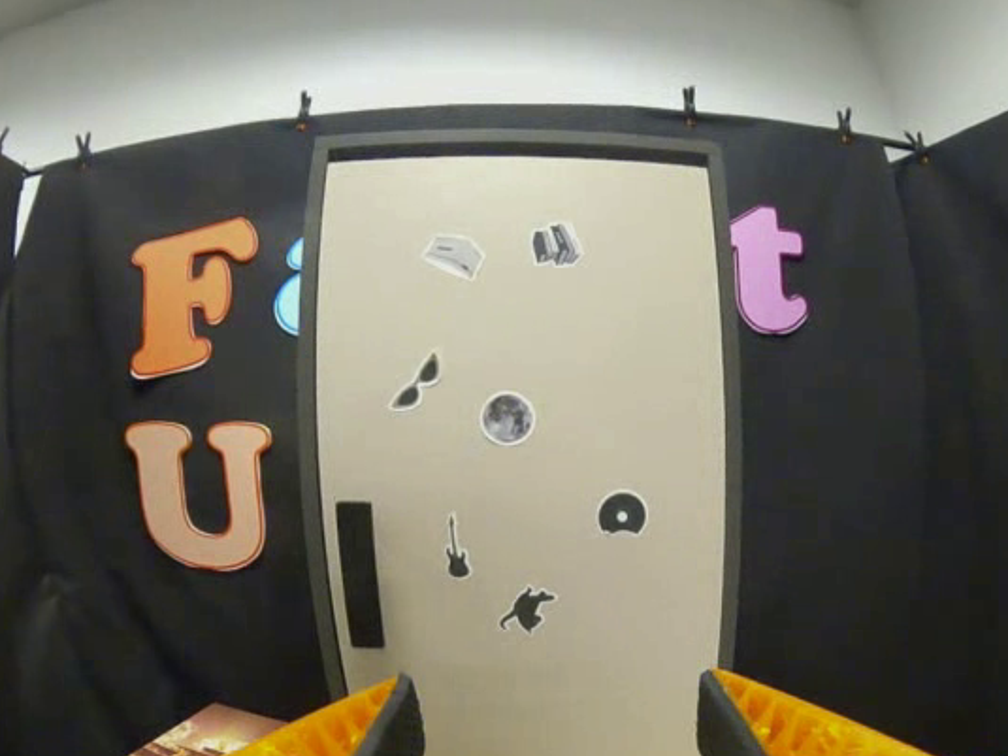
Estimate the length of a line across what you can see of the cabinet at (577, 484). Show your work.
Actual size ≈ 27.3 cm
Edges: (314, 491), (738, 481)
Size in pixels = √((738 - 314)² + (491 - 481)²) = 424 px
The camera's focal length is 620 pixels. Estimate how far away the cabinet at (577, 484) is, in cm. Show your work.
Depth = focal length · actual size / size in pixels = 620 · 27.3 / 424 = 39.9 cm
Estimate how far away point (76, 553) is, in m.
0.732
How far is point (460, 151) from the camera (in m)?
0.363
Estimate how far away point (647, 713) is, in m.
0.394
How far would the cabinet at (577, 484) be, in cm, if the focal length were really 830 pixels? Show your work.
Depth = focal length · actual size / size in pixels = 830 · 27.3 / 424 = 53.4 cm
